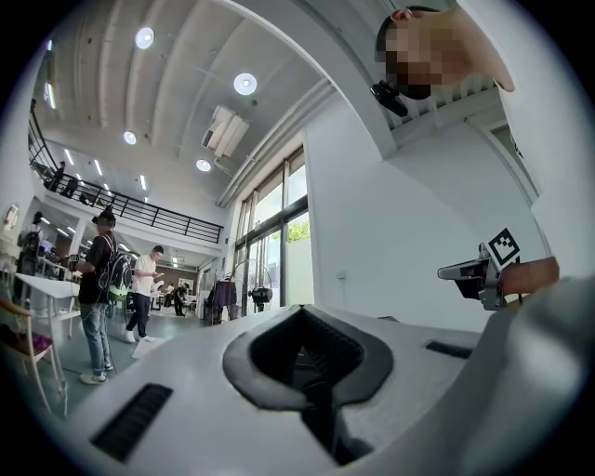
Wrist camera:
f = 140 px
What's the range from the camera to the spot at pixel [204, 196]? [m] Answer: 5.32
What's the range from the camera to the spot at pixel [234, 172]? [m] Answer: 4.79
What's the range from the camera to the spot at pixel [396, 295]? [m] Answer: 1.01
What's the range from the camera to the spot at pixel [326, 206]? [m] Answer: 1.84
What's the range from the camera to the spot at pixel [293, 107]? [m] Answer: 2.61
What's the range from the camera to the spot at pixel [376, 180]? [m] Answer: 1.39
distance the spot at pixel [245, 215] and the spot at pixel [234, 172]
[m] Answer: 1.71
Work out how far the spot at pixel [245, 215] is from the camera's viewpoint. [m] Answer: 5.05
